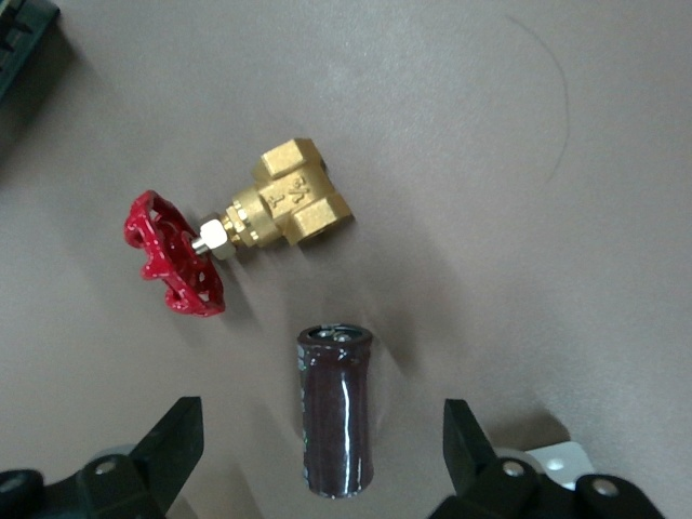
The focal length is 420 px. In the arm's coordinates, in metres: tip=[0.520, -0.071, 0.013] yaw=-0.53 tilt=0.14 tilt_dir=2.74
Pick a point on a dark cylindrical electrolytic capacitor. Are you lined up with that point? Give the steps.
Dark cylindrical electrolytic capacitor: pixel (337, 411)
Spot straight below the gripper: (323, 422)
Gap right in the image ≈ 0.006 m
Gap up in the image ≈ 0.007 m
Image right, in the arm's axes = (cos(yaw), sin(yaw)) = (cos(-0.53), sin(-0.53)) = (0.863, -0.506)
Image up, in the arm's axes = (-sin(yaw), cos(yaw)) = (0.506, 0.863)
Move = gap right * image right + gap up * image up = 0.006 * (0.863, -0.506) + 0.007 * (0.506, 0.863) = (0.009, 0.003) m
New position = tip + move = (0.520, -0.071) + (0.009, 0.003) = (0.529, -0.068) m
Distance to move = sqrt(0.009^2 + 0.003^2) = 0.009 m
Lined up (within 0.02 m)? 0.009 < 0.02, so yes
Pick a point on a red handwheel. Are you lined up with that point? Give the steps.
Red handwheel: pixel (165, 248)
Spot straight below the gripper: (323, 422)
Gap right in the image ≈ -0.050 m
Gap up in the image ≈ 0.070 m
Image right, in the arm's axes = (cos(yaw), sin(yaw)) = (cos(-0.53), sin(-0.53)) = (0.863, -0.506)
Image up, in the arm's axes = (-sin(yaw), cos(yaw)) = (0.506, 0.863)
Move = gap right * image right + gap up * image up = -0.050 * (0.863, -0.506) + 0.070 * (0.506, 0.863) = (-0.008, 0.086) m
New position = tip + move = (0.520, -0.071) + (-0.008, 0.086) = (0.512, 0.015) m
Distance to move = sqrt((-0.008)^2 + 0.086^2) = 0.086 m
Lined up (within 0.02 m)? 0.086 >= 0.02, so no
